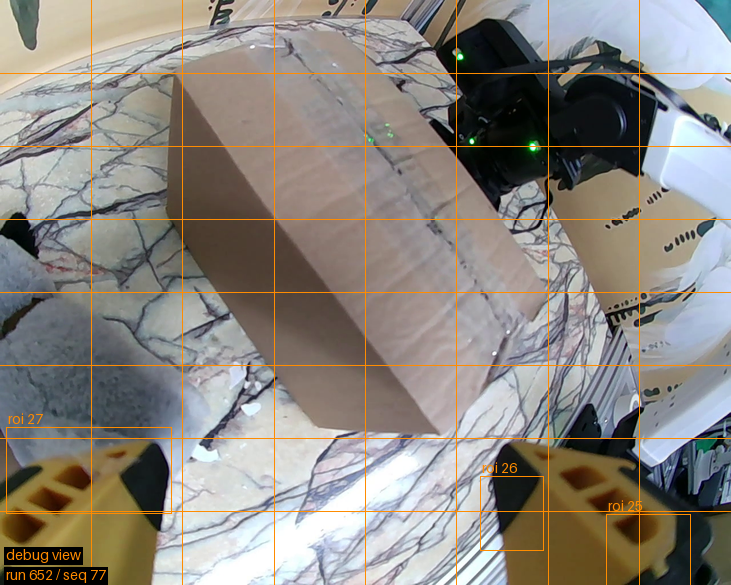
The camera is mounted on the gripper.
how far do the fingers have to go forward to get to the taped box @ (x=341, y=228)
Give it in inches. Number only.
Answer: 4.0
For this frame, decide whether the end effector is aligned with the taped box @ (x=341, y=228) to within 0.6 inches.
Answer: no
